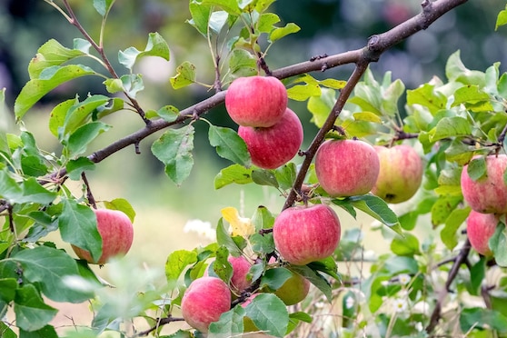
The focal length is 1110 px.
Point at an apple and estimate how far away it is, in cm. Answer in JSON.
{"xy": [273, 141], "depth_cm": 120.5}
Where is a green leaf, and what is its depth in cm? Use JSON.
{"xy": [47, 84], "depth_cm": 118.1}
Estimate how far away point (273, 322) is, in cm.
114.8
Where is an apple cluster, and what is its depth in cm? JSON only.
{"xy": [495, 207], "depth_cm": 135.5}
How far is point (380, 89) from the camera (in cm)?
161.7
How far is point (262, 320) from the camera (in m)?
1.16
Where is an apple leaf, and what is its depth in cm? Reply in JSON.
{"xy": [80, 228], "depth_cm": 110.5}
